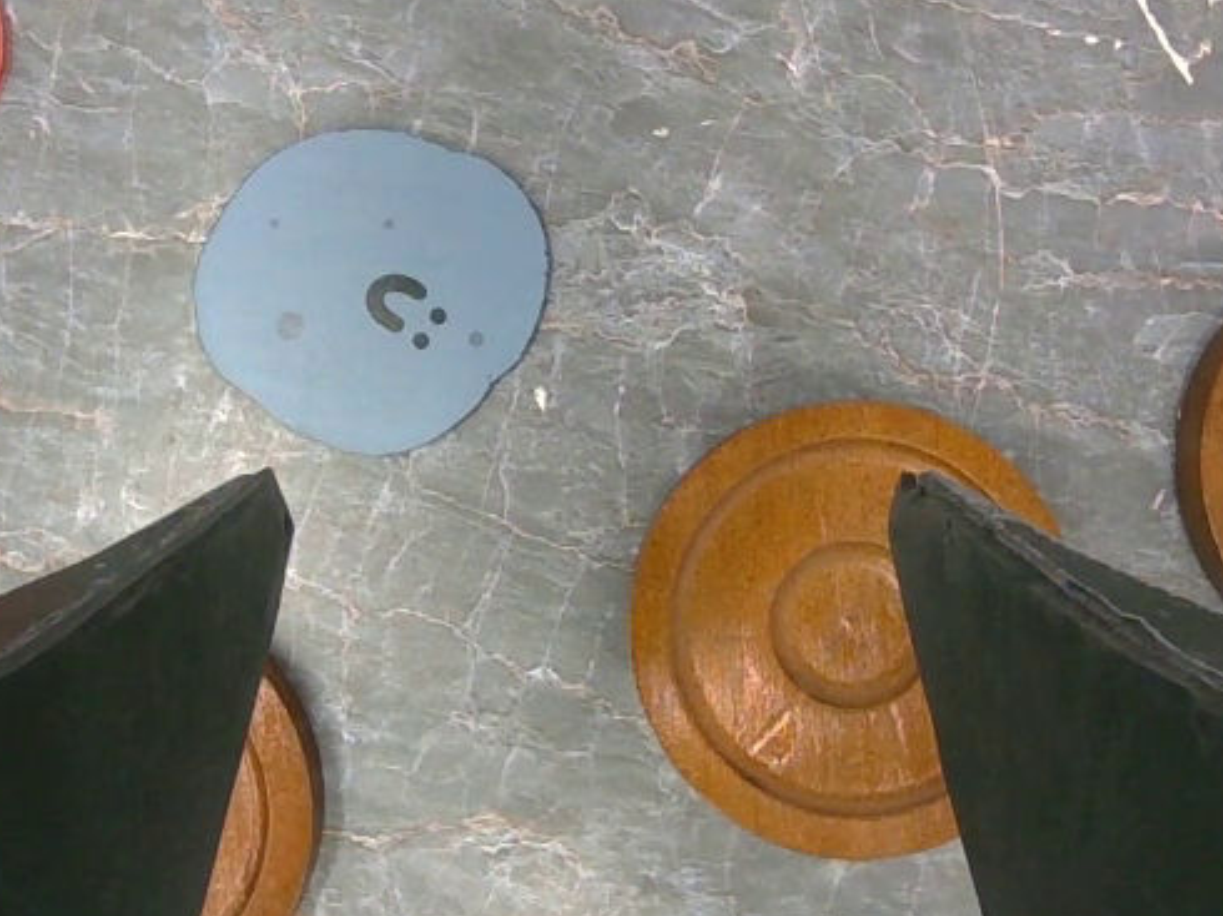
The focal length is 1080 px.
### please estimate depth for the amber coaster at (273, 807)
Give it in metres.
Around 0.258 meters

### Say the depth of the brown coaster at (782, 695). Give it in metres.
Around 0.262 meters

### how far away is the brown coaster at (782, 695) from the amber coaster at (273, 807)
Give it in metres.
Around 0.126 meters

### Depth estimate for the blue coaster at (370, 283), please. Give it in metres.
Around 0.274 meters

